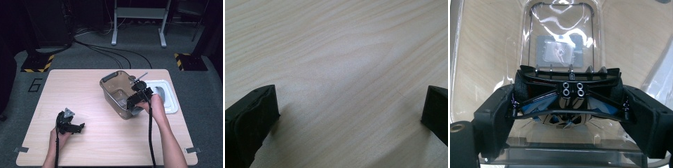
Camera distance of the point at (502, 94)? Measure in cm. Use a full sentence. The point at (502, 94) is at a depth of 8.2 cm.
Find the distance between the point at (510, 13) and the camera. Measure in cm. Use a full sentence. From the viewpoint of this photo, the point at (510, 13) is 24.5 cm away.
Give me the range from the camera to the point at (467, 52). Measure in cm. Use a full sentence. Along the camera's viewing axis, the point at (467, 52) is 23.3 cm out.
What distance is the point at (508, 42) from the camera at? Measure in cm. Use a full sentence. Relative to the camera, the point at (508, 42) sits at a depth of 23.7 cm.
